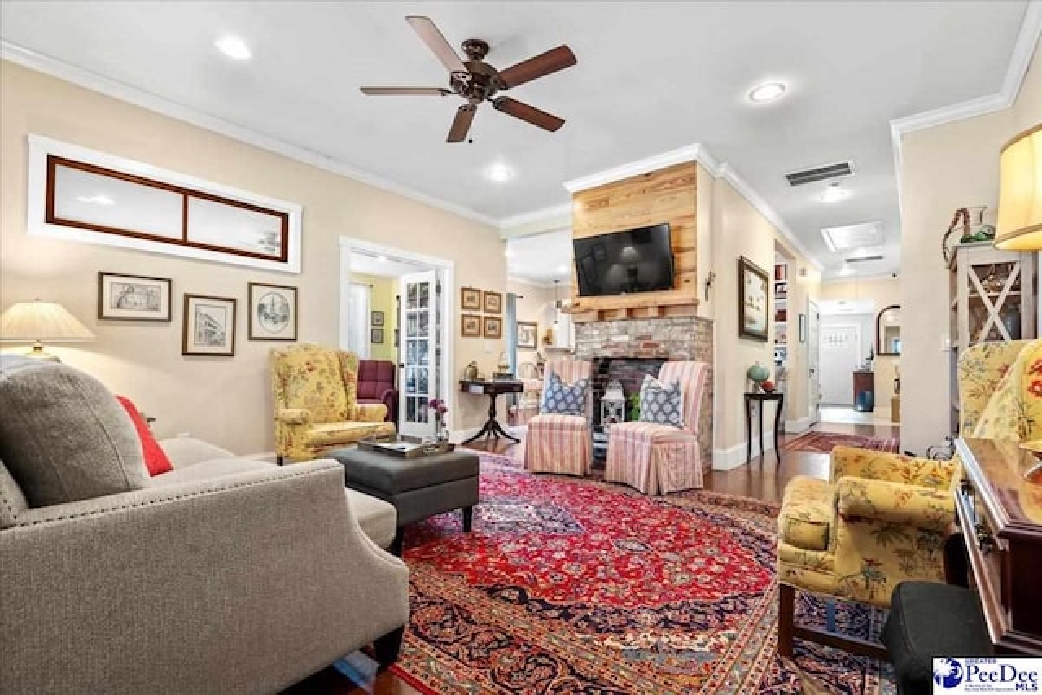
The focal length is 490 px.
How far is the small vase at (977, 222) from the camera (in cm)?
304.2
